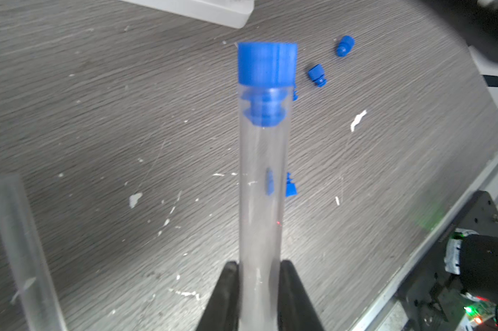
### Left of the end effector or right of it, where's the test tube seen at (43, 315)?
left

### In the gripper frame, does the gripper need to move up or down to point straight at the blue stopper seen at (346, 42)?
up

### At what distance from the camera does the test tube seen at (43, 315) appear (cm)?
14.8

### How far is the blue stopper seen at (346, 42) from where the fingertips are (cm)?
26.9

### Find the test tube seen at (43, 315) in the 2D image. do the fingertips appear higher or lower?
higher

